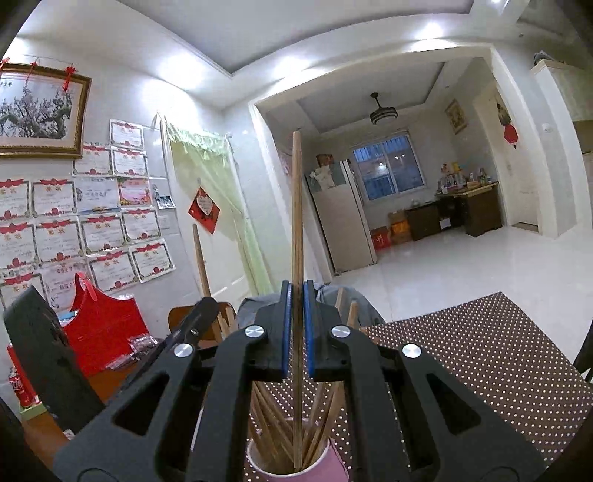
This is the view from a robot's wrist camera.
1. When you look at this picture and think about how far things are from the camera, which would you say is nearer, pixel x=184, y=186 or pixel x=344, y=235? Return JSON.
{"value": "pixel x=184, y=186"}
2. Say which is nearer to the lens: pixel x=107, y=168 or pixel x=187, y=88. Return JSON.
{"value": "pixel x=107, y=168"}
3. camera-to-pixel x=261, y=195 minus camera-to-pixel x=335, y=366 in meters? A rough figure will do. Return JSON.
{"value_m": 2.1}
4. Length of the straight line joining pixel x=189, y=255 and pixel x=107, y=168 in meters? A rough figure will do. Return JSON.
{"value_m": 0.7}
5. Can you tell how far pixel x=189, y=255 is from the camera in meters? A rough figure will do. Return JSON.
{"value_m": 1.3}
